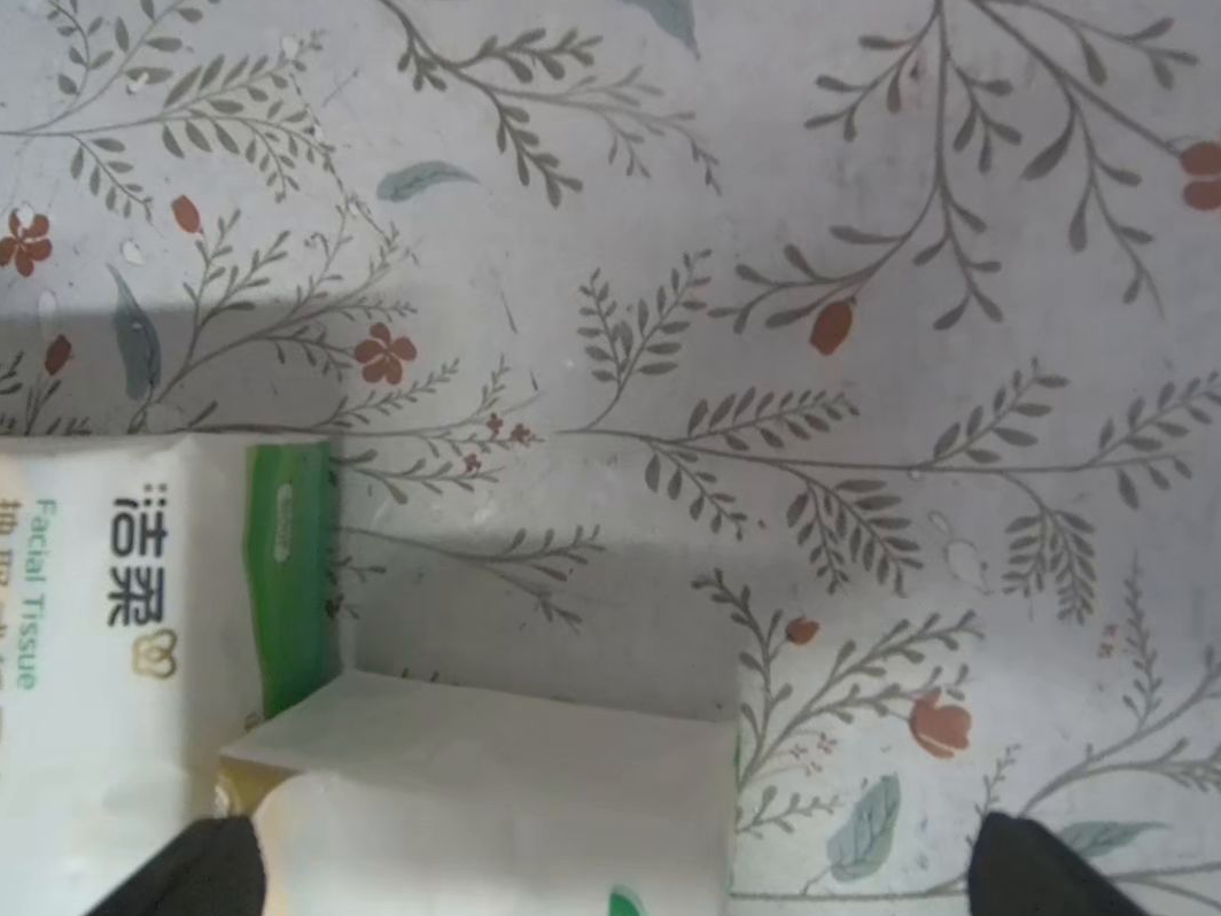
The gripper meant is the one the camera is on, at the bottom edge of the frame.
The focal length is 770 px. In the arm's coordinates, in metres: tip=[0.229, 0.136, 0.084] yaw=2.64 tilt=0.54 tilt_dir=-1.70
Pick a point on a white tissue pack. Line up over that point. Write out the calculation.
White tissue pack: at (497, 841)
Going straight down, the gripper lands at: (664, 754)
Offset right in the picture: about -0.023 m
Offset up in the picture: about -0.009 m
Picture right, in the arm's axes = (cos(yaw), sin(yaw)) = (cos(2.64), sin(2.64)) = (-0.877, 0.481)
Picture up, in the arm's axes = (-sin(yaw), cos(yaw)) = (-0.481, -0.877)
Move = offset right * picture right + offset up * picture up = -0.023 * (-0.877, 0.481) + (-0.009) * (-0.481, -0.877) = (0.025, -0.003) m
Goal = tip + move = (0.229, 0.136) + (0.025, -0.003) = (0.254, 0.133) m
Distance to move = sqrt(0.025^2 + (-0.003)^2) = 0.025 m
Lined up to begin with (within 0.02 m)? 0.025 >= 0.02, so no
